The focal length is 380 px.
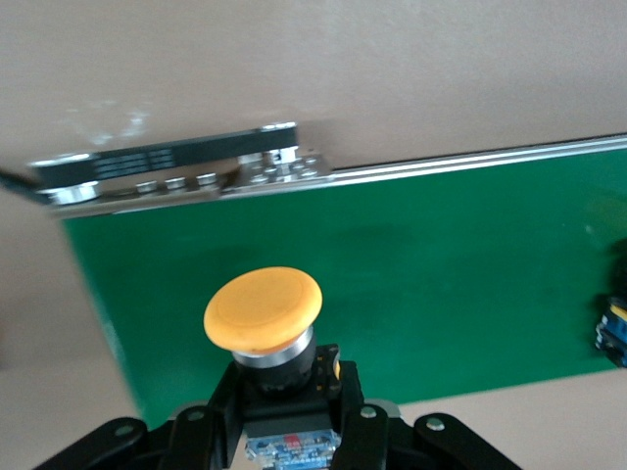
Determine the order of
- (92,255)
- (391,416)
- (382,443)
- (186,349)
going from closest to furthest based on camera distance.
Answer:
(382,443)
(391,416)
(92,255)
(186,349)

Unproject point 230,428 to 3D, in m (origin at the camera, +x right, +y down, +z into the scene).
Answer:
(-0.029, 0.065, 0.129)

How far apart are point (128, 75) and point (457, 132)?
20.5 cm

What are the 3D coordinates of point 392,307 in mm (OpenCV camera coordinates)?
(42, 38, 210)

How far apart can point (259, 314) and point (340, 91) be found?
15.9cm

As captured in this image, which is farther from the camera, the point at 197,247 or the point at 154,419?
the point at 154,419

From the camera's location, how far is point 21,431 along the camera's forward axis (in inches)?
12.05

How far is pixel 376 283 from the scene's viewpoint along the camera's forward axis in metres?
0.20

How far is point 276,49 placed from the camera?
0.720 ft

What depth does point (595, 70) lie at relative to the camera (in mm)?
244

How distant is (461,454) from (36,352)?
0.31 m

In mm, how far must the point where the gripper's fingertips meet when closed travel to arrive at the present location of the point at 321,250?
65

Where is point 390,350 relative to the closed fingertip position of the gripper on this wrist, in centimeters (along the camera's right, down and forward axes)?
(5.3, 0.2, 5.6)

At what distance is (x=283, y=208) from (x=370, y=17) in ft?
0.42

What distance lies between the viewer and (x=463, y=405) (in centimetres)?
34.8

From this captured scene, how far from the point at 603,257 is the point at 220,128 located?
0.23 m

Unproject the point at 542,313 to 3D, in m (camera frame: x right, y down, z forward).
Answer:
(0.133, 0.044, 0.221)

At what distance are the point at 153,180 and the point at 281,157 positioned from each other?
6.7 centimetres

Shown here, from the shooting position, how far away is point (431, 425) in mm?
106

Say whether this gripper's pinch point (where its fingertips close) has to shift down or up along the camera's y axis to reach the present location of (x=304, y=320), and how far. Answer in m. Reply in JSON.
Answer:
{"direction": "up", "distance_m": 0.034}

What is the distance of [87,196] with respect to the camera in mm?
179

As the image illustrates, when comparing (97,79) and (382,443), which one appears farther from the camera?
(97,79)

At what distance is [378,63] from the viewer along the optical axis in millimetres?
228

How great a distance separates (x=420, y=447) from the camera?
4.11 inches

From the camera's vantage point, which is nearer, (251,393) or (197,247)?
(251,393)

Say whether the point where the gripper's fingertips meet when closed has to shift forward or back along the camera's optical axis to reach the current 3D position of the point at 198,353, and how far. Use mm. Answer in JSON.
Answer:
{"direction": "forward", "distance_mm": 47}

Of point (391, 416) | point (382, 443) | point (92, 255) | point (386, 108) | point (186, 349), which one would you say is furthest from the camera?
point (386, 108)
